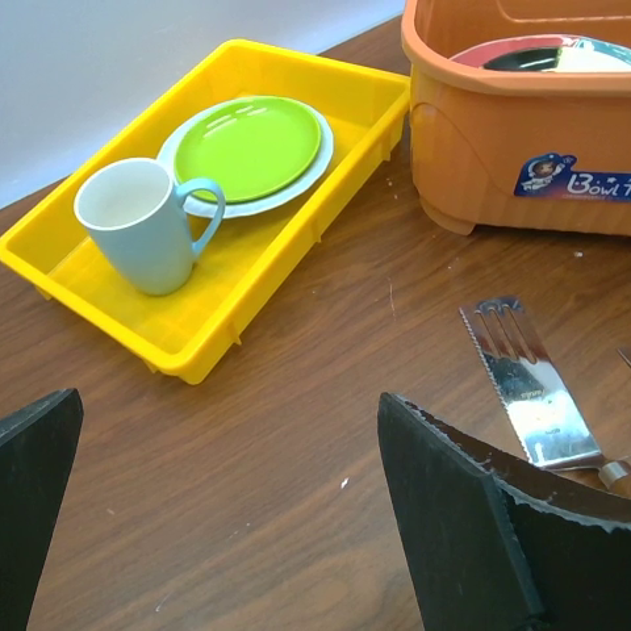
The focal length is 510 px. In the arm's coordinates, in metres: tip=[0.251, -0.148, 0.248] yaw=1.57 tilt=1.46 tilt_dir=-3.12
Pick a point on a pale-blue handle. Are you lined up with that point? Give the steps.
Pale-blue handle: at (201, 183)
Where the gripper would land if lowered straight down: (311, 558)
Gap right in the image ~ -0.059 m
Gap up in the image ~ 0.261 m
Image right, in the arm's axes = (cos(yaw), sin(yaw)) = (cos(1.57), sin(1.57)) = (0.001, 1.000)
Image up, in the arm's axes = (-sin(yaw), cos(yaw)) = (-1.000, 0.001)
Move = gap right * image right + gap up * image up = -0.059 * (0.001, 1.000) + 0.261 * (-1.000, 0.001) = (-0.261, -0.059) m
Target = tip + move = (0.251, -0.148) + (-0.261, -0.059) = (-0.010, -0.207) m
Length of the move = sqrt((-0.261)**2 + (-0.059)**2) = 0.268 m
Lined up (within 0.02 m)? 0.268 >= 0.02, so no
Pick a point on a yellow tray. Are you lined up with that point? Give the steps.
Yellow tray: at (158, 331)
Where the gripper would land if lowered straight down: (311, 558)
Gap right in the image ~ -0.123 m
Gap up in the image ~ 0.190 m
Image right, in the arm's axes = (cos(yaw), sin(yaw)) = (cos(1.57), sin(1.57)) = (0.001, 1.000)
Image up, in the arm's axes = (-sin(yaw), cos(yaw)) = (-1.000, 0.001)
Move = gap right * image right + gap up * image up = -0.123 * (0.001, 1.000) + 0.190 * (-1.000, 0.001) = (-0.190, -0.123) m
Target = tip + move = (0.251, -0.148) + (-0.190, -0.123) = (0.061, -0.271) m
Length of the move = sqrt((-0.190)**2 + (-0.123)**2) = 0.226 m
Lined up (within 0.02 m)? 0.226 >= 0.02, so no
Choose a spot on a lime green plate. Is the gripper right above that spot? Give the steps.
Lime green plate: at (254, 145)
Where the gripper would land if lowered straight down: (311, 558)
Gap right in the image ~ -0.026 m
Gap up in the image ~ 0.374 m
Image right, in the arm's axes = (cos(yaw), sin(yaw)) = (cos(1.57), sin(1.57)) = (0.001, 1.000)
Image up, in the arm's axes = (-sin(yaw), cos(yaw)) = (-1.000, 0.001)
Move = gap right * image right + gap up * image up = -0.026 * (0.001, 1.000) + 0.374 * (-1.000, 0.001) = (-0.374, -0.026) m
Target = tip + move = (0.251, -0.148) + (-0.374, -0.026) = (-0.123, -0.174) m
Length of the move = sqrt((-0.374)**2 + (-0.026)**2) = 0.375 m
Lined up (within 0.02 m)? 0.375 >= 0.02, so no
